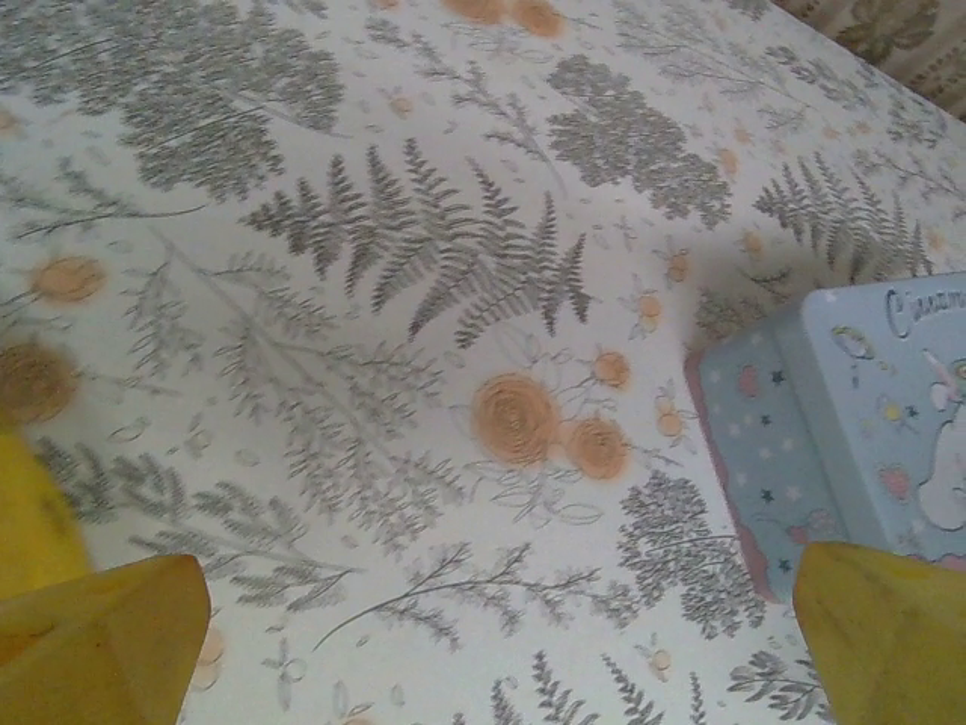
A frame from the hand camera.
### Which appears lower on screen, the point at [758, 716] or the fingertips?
the point at [758, 716]

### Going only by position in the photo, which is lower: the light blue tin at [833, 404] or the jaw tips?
the jaw tips

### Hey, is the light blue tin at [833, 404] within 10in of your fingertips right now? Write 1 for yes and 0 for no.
1

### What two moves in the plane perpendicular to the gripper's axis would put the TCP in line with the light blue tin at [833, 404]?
right 5.1in / down 1.5in

